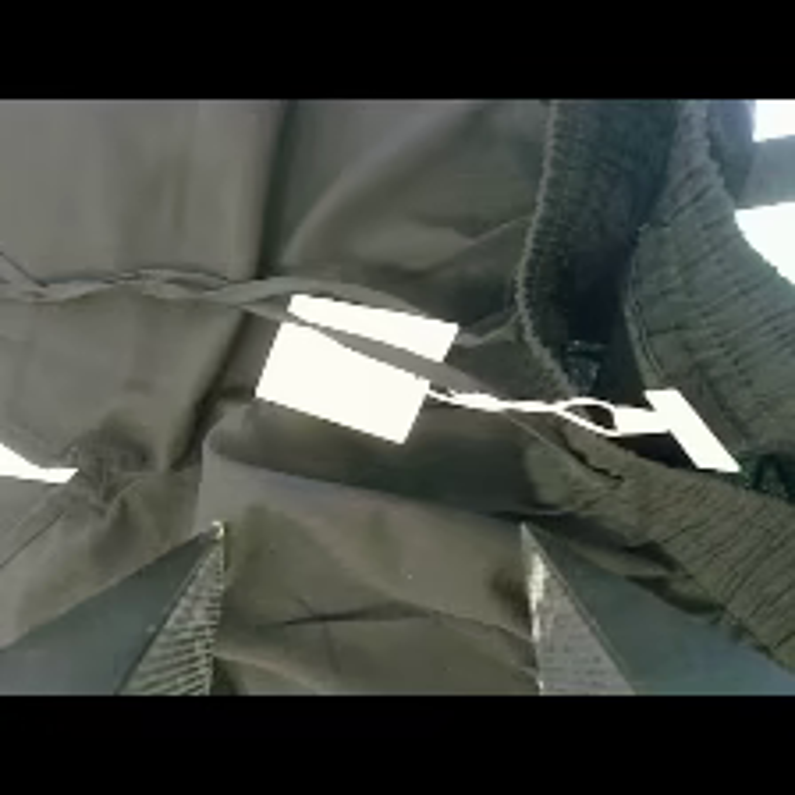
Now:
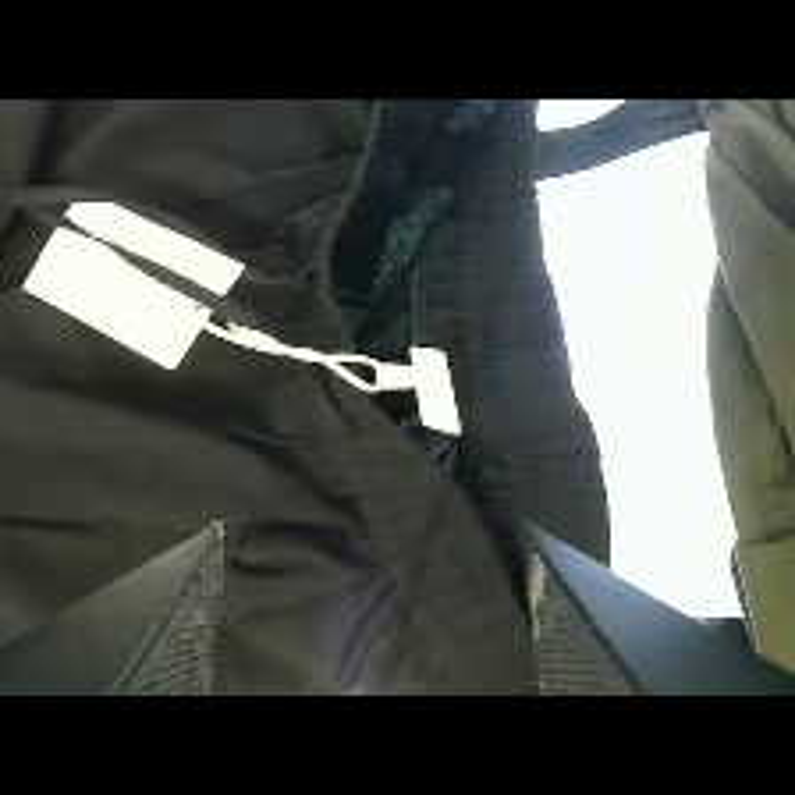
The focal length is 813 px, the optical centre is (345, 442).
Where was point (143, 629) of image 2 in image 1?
on the gripper
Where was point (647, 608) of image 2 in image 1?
on the gripper
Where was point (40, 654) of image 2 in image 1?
on the gripper
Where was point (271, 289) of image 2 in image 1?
[494, 340]
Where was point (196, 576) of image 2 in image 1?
on the gripper
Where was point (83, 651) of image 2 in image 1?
on the gripper
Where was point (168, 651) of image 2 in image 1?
on the gripper
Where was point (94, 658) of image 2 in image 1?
on the gripper
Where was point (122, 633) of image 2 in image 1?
on the gripper
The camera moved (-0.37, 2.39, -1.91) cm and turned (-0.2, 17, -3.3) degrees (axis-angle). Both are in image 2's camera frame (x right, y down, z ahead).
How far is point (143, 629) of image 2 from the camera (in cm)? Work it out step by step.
Match in image 1: it moves with the camera, so can't triangulate
Depth by eye ≈ 12.2 cm
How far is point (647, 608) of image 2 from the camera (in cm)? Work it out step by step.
Match in image 1: it moves with the camera, so can't triangulate
Depth by eye ≈ 12.5 cm
